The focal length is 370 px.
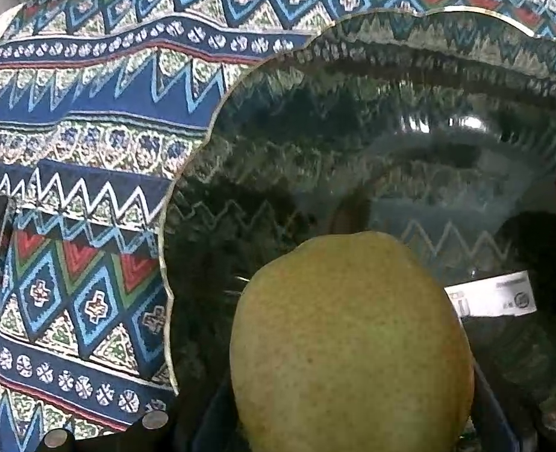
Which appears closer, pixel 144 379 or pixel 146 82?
pixel 144 379

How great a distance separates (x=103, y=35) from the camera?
226mm

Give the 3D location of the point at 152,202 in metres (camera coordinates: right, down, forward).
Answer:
(-0.067, -0.013, 0.189)

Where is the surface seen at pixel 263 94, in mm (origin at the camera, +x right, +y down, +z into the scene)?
(-8, -60, 164)

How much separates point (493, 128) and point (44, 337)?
269 millimetres

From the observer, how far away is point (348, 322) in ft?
0.24

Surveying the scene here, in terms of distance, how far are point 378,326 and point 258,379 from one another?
28 mm

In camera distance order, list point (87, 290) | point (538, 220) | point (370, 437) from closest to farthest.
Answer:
point (370, 437) < point (538, 220) < point (87, 290)

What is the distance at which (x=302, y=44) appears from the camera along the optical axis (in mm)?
154

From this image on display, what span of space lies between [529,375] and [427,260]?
7.5cm

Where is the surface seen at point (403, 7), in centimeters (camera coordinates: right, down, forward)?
(7.4, -14.5, 20.1)

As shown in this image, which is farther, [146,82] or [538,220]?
[146,82]

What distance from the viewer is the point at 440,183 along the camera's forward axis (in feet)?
0.56

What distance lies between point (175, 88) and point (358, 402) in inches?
7.61

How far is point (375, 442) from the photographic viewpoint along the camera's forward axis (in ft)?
0.21

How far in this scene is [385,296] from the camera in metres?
0.08

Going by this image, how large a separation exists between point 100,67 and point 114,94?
0.121 ft

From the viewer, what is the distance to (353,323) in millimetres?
73

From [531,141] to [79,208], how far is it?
0.833ft

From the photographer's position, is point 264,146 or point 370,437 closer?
point 370,437

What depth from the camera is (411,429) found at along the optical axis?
0.07 meters

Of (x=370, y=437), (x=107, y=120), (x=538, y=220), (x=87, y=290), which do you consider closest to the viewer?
(x=370, y=437)

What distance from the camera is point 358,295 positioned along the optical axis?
0.08 m
